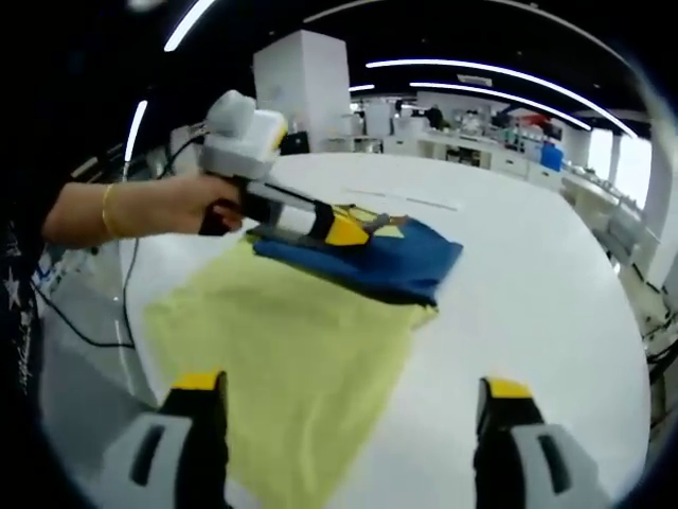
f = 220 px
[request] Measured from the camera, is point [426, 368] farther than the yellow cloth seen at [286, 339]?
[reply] No.
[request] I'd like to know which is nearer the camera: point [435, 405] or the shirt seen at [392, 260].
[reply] Going with point [435, 405].
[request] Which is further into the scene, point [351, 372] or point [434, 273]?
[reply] Point [434, 273] is farther.
